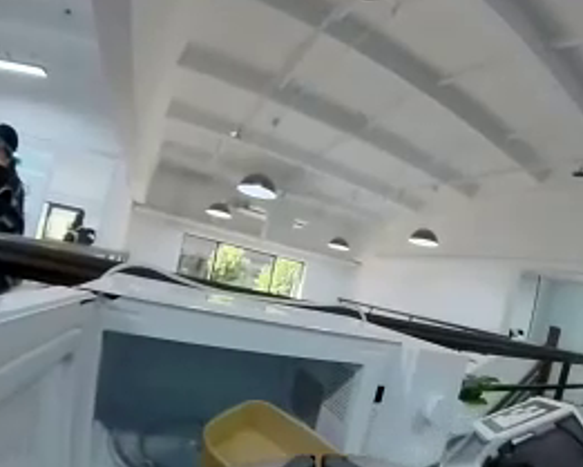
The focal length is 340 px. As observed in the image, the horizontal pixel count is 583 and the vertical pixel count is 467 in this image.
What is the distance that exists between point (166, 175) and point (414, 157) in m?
4.569

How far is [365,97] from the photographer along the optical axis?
464.3cm

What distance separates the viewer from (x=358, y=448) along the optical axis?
0.353 meters

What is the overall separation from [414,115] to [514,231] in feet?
9.300

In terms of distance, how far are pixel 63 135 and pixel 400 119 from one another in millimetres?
5002

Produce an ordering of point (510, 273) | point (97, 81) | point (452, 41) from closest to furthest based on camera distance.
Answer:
1. point (452, 41)
2. point (97, 81)
3. point (510, 273)

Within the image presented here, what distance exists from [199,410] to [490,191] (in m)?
6.841

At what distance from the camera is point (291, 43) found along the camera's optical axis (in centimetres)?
391.8

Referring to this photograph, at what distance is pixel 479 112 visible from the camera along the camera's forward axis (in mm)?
4116

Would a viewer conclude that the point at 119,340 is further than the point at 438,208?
No

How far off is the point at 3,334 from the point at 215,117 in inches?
241.63

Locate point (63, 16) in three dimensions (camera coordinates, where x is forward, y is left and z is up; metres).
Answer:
(3.557, 2.812, 2.768)

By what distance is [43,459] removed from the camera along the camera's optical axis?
0.579 ft

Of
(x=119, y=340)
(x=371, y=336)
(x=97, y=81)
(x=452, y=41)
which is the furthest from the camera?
(x=97, y=81)

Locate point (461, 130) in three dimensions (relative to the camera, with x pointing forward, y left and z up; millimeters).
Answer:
(4651, -2468, 1588)

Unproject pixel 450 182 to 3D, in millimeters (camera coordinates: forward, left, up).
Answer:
(5854, -2876, 1007)

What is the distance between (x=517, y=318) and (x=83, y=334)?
6945mm

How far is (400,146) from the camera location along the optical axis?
550.0cm

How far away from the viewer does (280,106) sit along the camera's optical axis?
16.650 feet

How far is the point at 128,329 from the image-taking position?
27.4 centimetres

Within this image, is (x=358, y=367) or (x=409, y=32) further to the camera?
(x=409, y=32)

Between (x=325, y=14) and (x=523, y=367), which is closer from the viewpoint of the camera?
(x=325, y=14)

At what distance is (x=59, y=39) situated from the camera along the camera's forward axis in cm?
393.2
